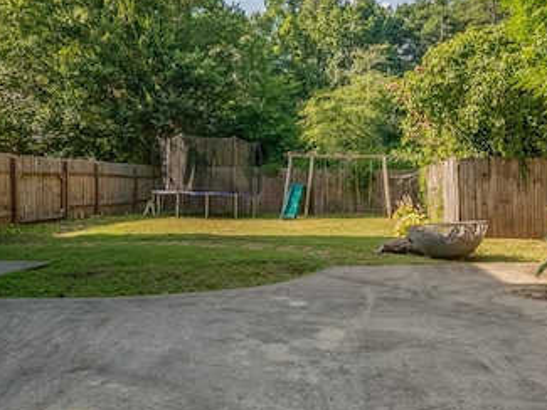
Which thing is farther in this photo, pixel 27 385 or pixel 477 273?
pixel 477 273

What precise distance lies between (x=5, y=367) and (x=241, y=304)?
1666 millimetres

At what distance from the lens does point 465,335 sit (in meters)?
3.09

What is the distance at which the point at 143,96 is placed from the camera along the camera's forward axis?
675 inches

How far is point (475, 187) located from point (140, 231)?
21.2 feet

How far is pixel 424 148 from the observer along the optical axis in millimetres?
9911

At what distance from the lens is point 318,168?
16.9 metres

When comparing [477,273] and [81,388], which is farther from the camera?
[477,273]

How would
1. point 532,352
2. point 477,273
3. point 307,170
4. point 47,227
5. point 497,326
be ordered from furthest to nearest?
point 307,170
point 47,227
point 477,273
point 497,326
point 532,352

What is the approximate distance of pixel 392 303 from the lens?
4.01 meters

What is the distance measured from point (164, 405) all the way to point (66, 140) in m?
16.9

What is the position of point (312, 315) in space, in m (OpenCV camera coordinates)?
(0.29, 0.80, 3.65)

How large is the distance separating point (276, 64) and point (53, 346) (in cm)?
2300

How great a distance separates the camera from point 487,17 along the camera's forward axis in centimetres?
2624

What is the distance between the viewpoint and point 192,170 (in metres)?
14.5

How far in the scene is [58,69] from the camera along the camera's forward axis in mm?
17539

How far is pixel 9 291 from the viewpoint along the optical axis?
450 cm

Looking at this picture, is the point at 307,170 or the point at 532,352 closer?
the point at 532,352

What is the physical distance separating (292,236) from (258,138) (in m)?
10.3

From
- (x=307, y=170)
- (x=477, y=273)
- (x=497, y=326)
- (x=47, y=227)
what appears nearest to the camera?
(x=497, y=326)

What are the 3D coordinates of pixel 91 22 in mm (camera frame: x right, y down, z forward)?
(-5838, -5961, 16876)

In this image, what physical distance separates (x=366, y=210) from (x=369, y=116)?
3838 millimetres

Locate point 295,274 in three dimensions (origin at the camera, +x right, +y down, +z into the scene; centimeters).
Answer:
(25, 74, 532)
